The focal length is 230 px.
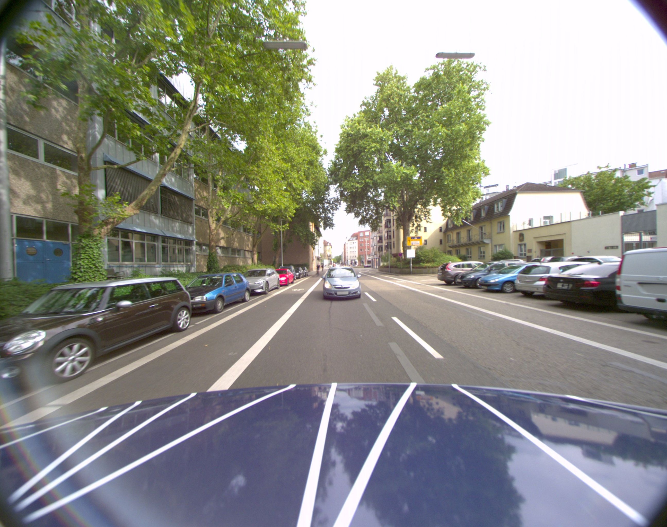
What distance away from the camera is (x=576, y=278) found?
7.58 m

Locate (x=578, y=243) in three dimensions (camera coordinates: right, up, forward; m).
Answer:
(23.97, 2.18, 23.07)

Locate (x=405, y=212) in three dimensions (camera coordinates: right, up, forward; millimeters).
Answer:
(10427, 7851, 34386)

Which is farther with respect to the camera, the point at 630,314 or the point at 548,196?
the point at 548,196

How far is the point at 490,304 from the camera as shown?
9.14 meters

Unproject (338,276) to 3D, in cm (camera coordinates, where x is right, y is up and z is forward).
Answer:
(21, -57, 1263)

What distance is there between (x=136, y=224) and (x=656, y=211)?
36.7 meters

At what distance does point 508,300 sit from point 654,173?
7747cm

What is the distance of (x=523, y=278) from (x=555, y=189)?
1274 inches

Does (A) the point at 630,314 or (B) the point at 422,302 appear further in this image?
(B) the point at 422,302

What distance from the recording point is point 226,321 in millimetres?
7592

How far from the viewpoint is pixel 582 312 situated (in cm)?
753

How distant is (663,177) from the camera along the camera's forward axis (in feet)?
159

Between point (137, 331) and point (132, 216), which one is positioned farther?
point (132, 216)

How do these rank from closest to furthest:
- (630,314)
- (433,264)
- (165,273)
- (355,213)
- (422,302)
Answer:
(630,314) < (422,302) < (165,273) < (433,264) < (355,213)

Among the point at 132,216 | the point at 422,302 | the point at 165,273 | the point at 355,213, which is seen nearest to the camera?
the point at 422,302

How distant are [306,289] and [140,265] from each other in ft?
37.0

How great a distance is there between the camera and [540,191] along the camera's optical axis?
3085cm

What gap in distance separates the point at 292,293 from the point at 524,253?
31.0m

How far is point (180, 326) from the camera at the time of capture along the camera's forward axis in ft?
19.5

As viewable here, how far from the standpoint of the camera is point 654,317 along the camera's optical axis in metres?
5.22

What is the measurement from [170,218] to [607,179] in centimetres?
5156

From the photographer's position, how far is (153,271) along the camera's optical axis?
16761mm
